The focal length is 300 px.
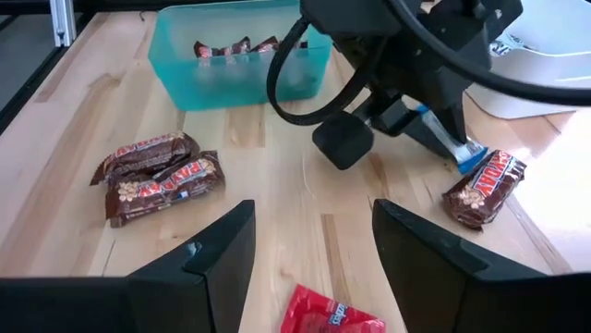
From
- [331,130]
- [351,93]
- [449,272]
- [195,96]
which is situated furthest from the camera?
[195,96]

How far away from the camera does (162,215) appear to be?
9.87 inches

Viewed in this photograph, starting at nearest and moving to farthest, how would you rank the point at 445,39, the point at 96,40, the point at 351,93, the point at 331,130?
1. the point at 445,39
2. the point at 351,93
3. the point at 331,130
4. the point at 96,40

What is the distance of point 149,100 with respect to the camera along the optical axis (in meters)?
0.348

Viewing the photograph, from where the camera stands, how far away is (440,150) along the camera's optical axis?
27.8 cm

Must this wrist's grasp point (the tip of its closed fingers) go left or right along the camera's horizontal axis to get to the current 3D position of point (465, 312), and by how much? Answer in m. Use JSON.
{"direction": "right", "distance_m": 0.024}

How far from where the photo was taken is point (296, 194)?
265mm

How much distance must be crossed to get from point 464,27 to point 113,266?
0.287 meters

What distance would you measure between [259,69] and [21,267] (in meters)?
0.255

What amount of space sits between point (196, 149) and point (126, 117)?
0.359 ft

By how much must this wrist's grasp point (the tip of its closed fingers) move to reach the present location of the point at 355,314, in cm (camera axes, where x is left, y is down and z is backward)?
(-3.0, 7.9, -8.8)

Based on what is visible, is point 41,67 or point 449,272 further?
point 41,67

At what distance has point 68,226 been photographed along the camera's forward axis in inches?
9.57

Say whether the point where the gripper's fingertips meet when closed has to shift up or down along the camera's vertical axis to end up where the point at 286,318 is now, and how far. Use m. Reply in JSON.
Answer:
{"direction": "down", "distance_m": 0.083}

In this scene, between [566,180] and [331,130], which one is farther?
[566,180]

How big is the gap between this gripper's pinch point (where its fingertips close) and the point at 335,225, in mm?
142

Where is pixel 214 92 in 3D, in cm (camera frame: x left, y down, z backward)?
(8.4, -7.7, -31.9)

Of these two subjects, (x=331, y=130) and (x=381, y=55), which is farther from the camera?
(x=331, y=130)

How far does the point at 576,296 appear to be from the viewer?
39 millimetres

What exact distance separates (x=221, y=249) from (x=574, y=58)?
35.4 cm

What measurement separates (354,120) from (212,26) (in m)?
0.249

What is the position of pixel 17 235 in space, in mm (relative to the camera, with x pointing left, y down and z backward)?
(220, 56, -237)

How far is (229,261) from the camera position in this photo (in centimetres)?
7.2

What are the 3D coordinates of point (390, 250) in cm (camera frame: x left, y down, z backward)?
(-3.0, 2.6, -9.3)

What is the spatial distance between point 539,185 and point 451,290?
282 mm

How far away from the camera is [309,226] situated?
0.245 meters

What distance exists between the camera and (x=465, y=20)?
18.0cm
